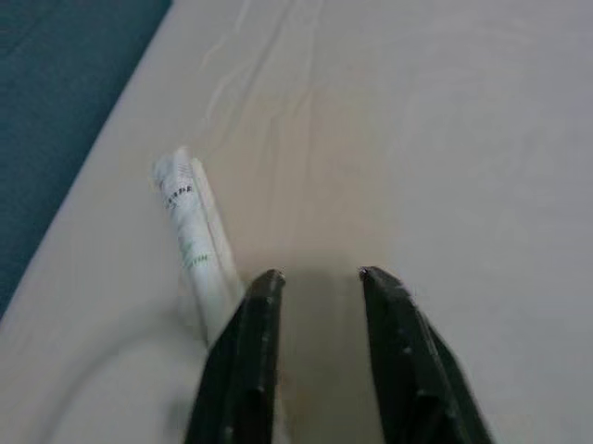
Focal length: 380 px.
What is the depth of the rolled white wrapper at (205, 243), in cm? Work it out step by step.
Physical size ≈ 1.8 cm
Edges: (180, 252), (226, 237)
Size in the image = √((226 − 180)² + (252 − 237)²) = 48 px
Depth = focal length × physical size / size in the image = 380 × 1.8 / 48 = 14.2 cm
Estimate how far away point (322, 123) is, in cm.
16.3
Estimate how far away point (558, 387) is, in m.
0.090
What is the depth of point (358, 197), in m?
0.136
